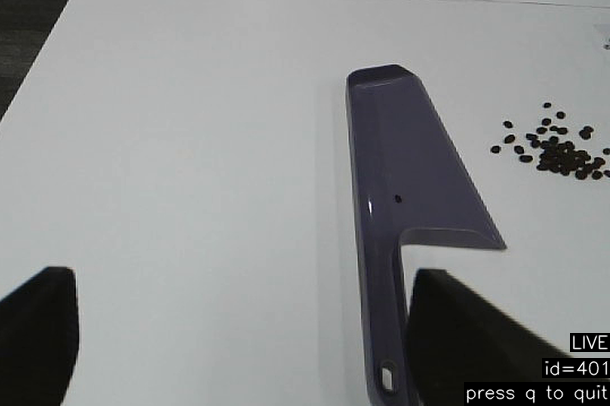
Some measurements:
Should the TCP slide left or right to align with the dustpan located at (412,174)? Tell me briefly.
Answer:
The dustpan located at (412,174) lies to the gripper's right.
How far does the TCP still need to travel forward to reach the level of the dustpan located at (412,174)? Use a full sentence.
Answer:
Along where the gripper points, the separation between its tips and the dustpan located at (412,174) is 34.5 centimetres.
